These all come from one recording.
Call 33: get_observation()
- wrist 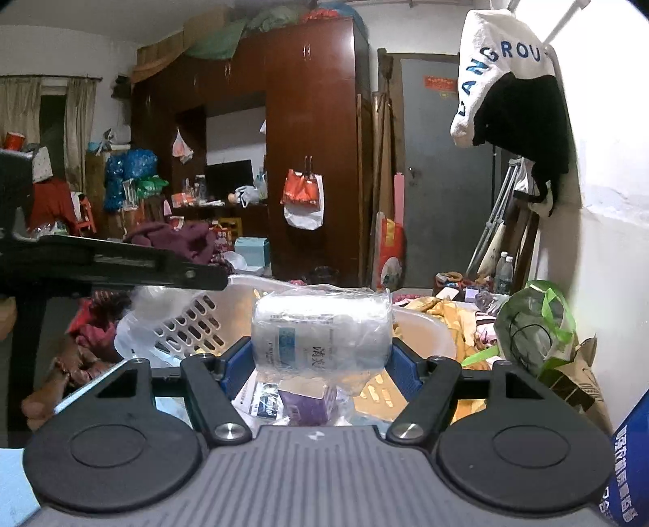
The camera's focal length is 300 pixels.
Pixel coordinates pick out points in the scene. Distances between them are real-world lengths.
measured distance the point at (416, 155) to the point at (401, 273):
1.0 metres.
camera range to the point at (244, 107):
2.7 metres.
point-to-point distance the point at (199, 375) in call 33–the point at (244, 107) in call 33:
3.2 metres.
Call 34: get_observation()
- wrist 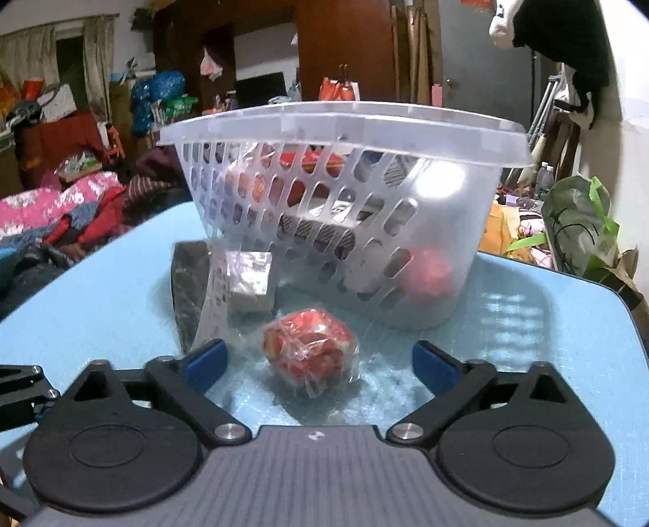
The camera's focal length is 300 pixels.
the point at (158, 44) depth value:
2.4 metres.
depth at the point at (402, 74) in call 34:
1.9 metres.
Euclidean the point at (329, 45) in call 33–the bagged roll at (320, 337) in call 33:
2.6 metres.
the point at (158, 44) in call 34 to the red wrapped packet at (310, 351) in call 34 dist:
4.0 metres.
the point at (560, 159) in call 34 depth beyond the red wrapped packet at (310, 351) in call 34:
0.9 metres.
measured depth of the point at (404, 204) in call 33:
2.5 metres.
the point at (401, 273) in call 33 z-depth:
2.6 metres.
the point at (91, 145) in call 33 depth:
2.6 metres.
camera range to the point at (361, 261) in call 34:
0.2 metres.
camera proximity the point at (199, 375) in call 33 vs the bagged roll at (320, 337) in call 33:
The point at (199, 375) in call 33.
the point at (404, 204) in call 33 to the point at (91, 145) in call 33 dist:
3.6 metres.
